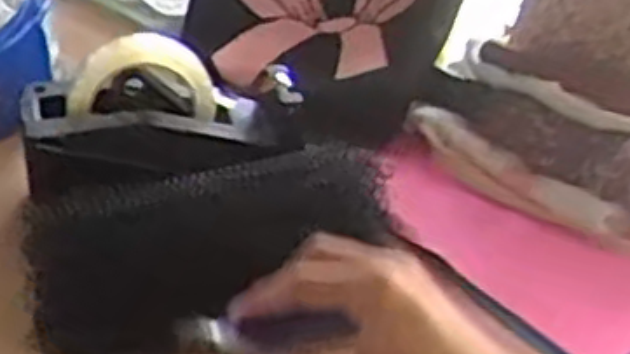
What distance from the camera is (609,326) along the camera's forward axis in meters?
0.84

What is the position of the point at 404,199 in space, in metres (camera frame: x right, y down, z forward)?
(0.067, 0.017, 0.822)

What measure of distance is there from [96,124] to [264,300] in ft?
0.83

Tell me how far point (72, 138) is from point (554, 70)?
0.42m

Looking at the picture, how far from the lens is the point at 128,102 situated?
81.3 centimetres

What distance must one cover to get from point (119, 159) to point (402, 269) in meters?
0.28

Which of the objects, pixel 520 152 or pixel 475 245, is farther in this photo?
pixel 520 152

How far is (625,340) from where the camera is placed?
839 mm

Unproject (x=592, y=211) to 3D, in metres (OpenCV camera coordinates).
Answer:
(0.218, 0.027, 0.863)

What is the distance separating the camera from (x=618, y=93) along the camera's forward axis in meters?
0.88

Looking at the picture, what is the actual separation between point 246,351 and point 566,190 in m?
0.41

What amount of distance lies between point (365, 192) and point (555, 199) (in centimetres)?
16.9

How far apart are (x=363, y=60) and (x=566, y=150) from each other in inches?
7.61

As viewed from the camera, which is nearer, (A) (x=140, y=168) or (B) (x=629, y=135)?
(A) (x=140, y=168)

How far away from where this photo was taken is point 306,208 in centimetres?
77.3

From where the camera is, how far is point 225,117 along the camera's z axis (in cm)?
83.3

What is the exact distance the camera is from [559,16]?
0.94m

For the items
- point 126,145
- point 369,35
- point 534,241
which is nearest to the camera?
point 126,145

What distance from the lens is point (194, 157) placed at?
0.79 m

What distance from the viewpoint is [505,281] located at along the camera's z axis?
0.83 m

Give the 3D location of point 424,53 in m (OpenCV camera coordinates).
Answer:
(0.104, -0.117, 1.019)

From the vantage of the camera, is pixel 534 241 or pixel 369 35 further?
pixel 369 35

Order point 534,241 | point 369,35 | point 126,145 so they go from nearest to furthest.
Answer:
1. point 126,145
2. point 534,241
3. point 369,35
